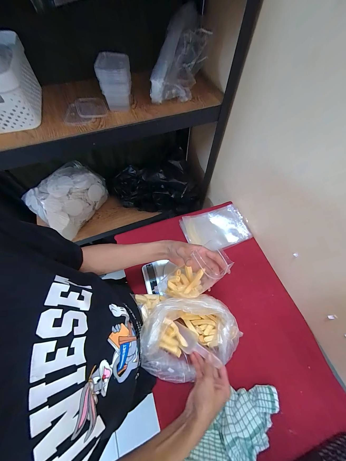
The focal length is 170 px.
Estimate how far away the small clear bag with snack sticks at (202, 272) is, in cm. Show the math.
Opposite edges: (160, 294), (226, 254)
Actual span ≈ 20.8 cm
Apparent span = √((226 - 160)² + (294 - 254)²) = 77 px
Depth = focal length × actual span / apparent span = 170 × 20.8 / 77 = 45.9 cm
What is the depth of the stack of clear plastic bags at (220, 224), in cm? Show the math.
Opposite edges: (185, 237), (245, 221)
Actual span ≈ 24.3 cm
Apparent span = √((245 - 185)² + (237 - 221)²) = 62 px
Depth = focal length × actual span / apparent span = 170 × 24.3 / 62 = 66.6 cm
